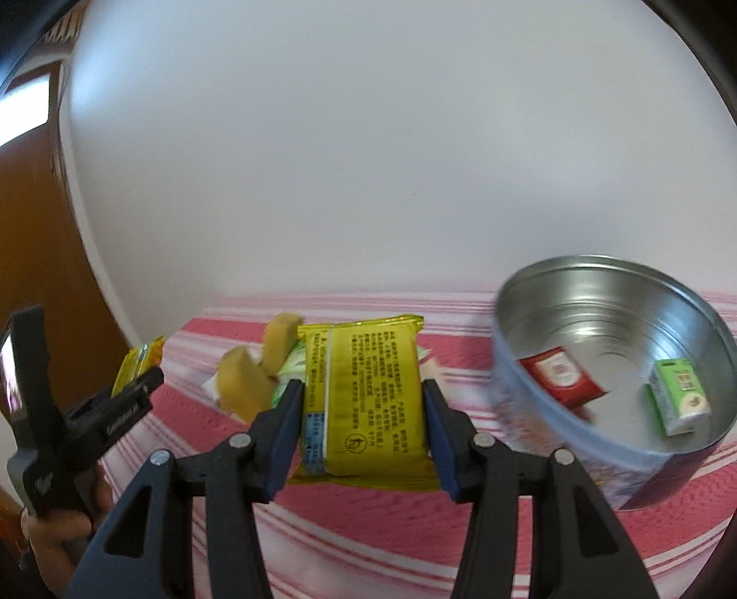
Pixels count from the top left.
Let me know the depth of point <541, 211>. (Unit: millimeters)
283 millimeters.
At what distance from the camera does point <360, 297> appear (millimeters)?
452 millimeters.
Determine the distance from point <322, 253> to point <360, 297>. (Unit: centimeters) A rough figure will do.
10 centimeters.
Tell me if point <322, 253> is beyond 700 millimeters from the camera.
No.
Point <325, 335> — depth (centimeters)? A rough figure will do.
13 centimeters.
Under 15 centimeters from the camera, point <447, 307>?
No.
